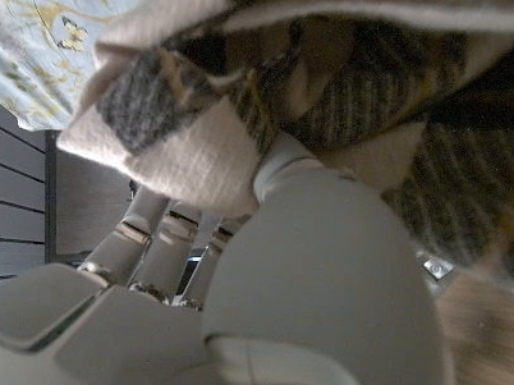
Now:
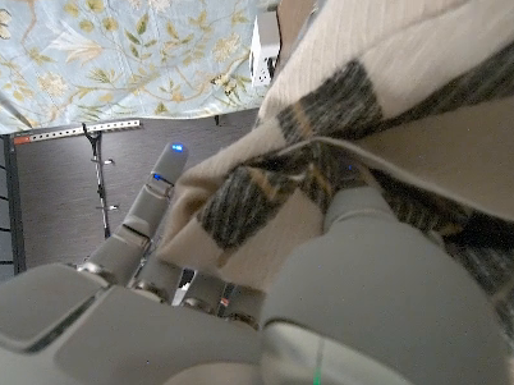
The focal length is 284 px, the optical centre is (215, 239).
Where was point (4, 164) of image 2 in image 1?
[45, 149]
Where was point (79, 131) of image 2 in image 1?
hidden
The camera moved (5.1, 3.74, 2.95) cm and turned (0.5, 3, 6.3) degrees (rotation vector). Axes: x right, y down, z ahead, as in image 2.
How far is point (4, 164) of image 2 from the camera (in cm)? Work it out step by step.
In image 1: (45, 149)
Lens distortion: small, but non-square pixels can throw off triangulation
Estimated depth ≈ 177.8 cm
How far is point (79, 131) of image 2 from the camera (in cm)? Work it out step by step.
In image 1: hidden, so can't triangulate
Estimated depth ≈ 189.8 cm
